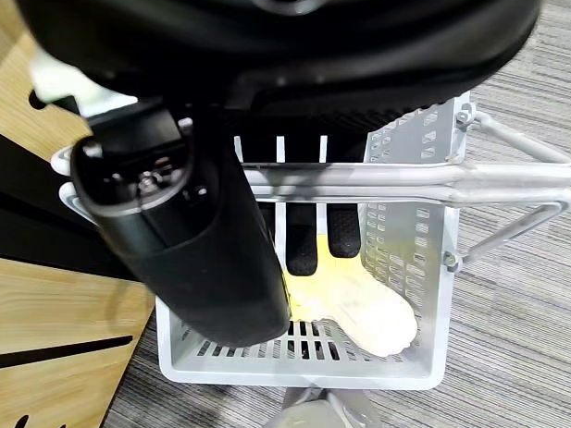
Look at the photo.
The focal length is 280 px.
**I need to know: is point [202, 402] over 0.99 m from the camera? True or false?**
False.

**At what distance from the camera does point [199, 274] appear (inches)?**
The camera is 2.3 in from point [199, 274].

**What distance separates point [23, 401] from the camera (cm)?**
Close to 32.5 cm.

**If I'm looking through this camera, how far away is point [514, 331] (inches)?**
I'd say 22.2 in.

